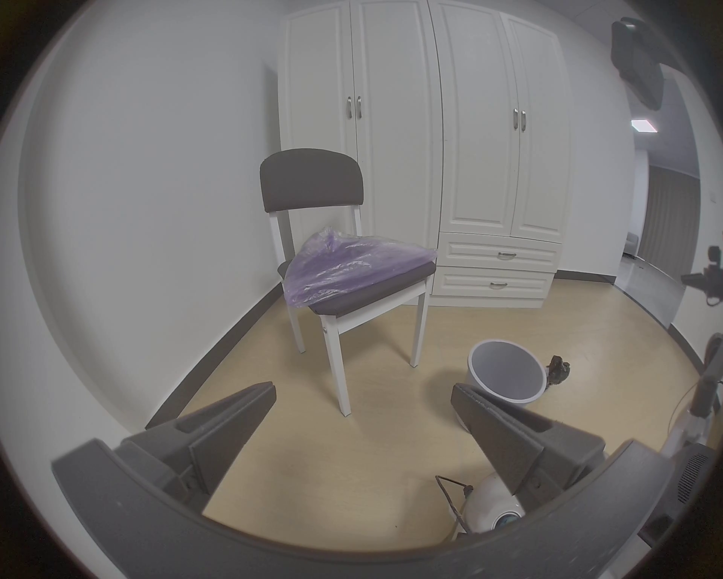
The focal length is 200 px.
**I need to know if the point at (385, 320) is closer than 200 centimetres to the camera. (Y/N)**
Y

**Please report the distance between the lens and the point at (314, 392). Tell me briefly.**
Looks like 65.8 centimetres.

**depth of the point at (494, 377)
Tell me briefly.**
About 54.3 centimetres from the camera.

